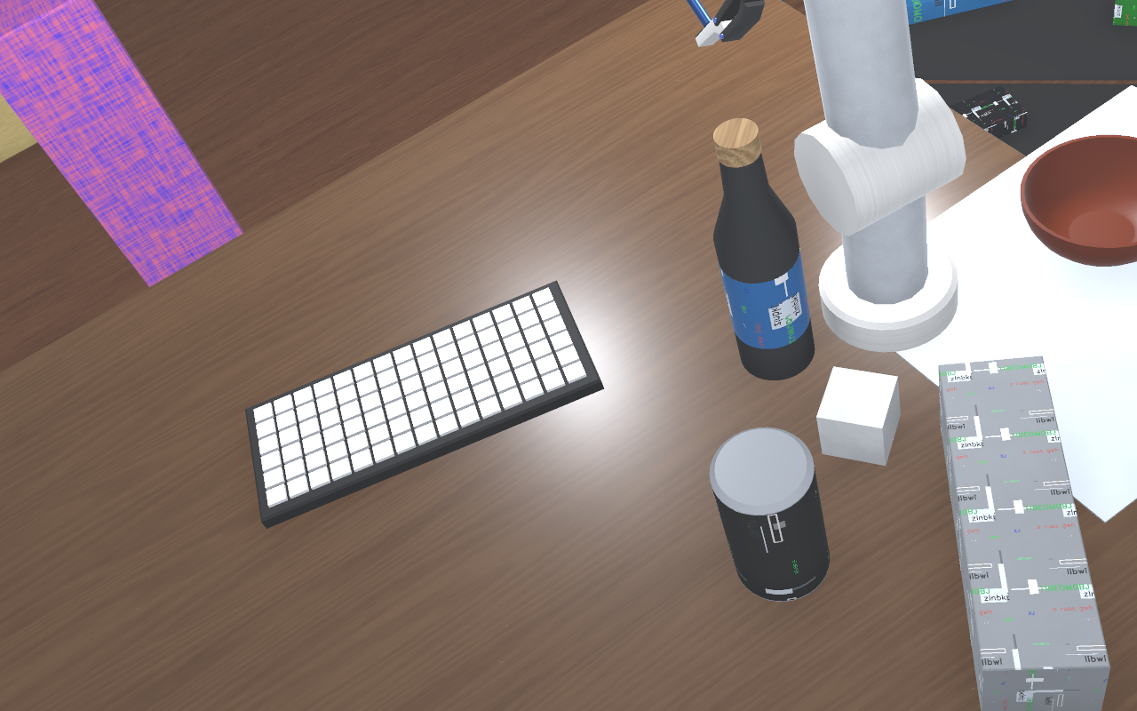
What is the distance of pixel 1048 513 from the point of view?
28.52 inches

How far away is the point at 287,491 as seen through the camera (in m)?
0.97

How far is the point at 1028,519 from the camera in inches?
28.55

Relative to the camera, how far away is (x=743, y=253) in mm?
830

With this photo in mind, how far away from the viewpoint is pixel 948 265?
91.5 centimetres

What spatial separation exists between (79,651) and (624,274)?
1.803 ft

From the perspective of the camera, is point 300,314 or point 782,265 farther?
point 300,314

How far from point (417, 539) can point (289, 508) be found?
11.7 cm

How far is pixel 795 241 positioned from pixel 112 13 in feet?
9.88

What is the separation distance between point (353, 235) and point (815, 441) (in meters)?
0.53

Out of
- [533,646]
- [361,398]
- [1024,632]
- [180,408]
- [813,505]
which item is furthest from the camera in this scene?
[180,408]

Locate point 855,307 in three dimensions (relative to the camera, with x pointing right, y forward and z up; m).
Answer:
(0.223, 0.912, 0.037)

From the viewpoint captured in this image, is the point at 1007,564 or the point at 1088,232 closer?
the point at 1007,564

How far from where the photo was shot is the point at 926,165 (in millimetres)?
801

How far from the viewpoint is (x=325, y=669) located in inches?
34.27

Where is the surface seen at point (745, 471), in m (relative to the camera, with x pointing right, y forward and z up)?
(0.112, 0.741, -0.073)

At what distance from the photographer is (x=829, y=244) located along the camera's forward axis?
1.01 meters
